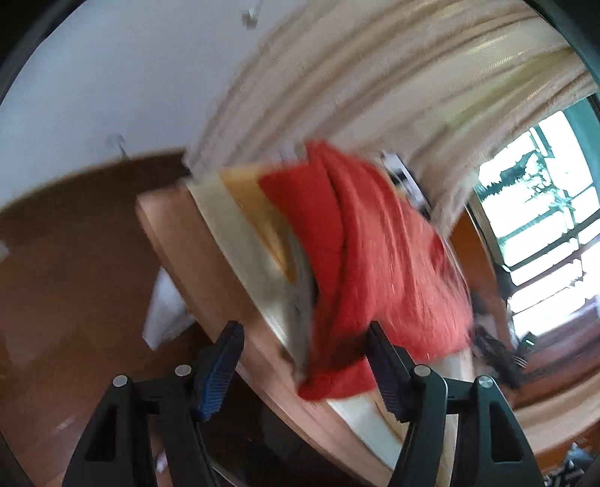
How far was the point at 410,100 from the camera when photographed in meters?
0.474

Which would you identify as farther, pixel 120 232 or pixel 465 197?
pixel 120 232

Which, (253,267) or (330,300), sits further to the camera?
(253,267)

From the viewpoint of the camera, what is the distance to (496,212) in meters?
0.937

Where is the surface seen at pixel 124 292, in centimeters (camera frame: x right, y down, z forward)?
(-61.1, 10.4, 62.1)

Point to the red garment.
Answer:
(368, 240)

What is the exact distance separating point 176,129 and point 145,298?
67.1 cm

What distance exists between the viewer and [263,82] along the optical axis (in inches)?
23.93

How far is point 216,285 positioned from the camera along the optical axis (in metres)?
0.138

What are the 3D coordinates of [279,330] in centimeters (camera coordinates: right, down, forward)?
(-1.5, 4.6, 14.9)

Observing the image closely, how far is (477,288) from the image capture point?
63.7cm

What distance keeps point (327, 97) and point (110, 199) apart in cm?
90.4

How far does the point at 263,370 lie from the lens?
13.3 cm

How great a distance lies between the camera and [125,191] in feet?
2.423

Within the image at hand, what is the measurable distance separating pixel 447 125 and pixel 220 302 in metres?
0.729

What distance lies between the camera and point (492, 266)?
0.583m

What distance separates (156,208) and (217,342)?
103mm

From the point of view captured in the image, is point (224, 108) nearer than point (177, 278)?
No
